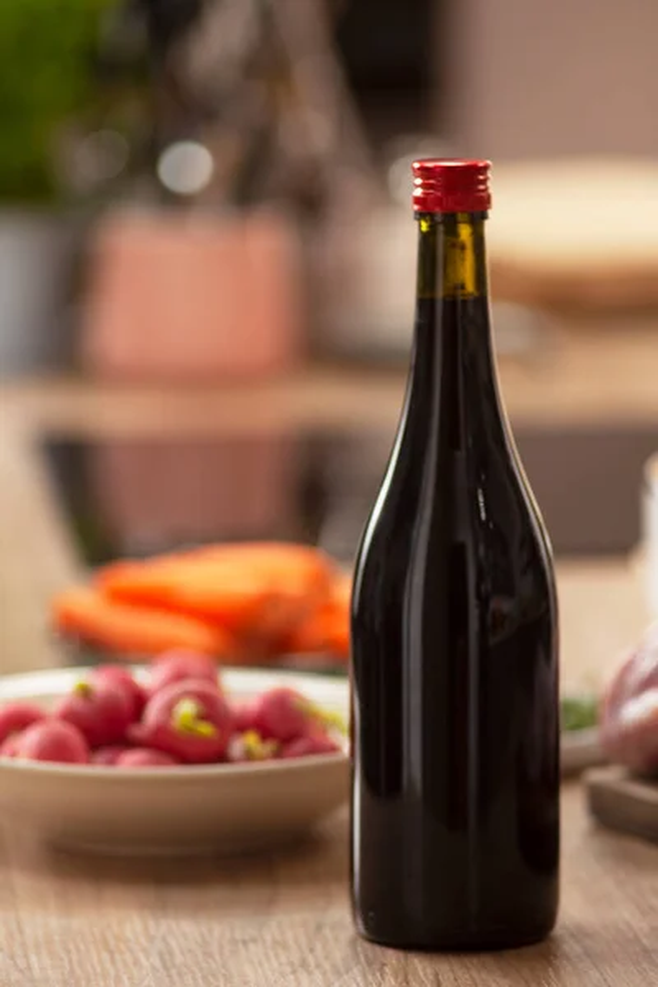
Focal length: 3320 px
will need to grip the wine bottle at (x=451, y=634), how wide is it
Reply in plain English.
Looks like 0.08 m.

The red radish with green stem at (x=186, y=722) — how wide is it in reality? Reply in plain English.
My estimate is 0.04 m.

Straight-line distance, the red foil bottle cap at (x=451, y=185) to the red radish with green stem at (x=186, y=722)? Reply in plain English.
My estimate is 0.28 m.

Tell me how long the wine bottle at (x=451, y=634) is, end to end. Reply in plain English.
close to 0.30 m

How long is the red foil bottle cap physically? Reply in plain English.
Roughly 0.03 m.

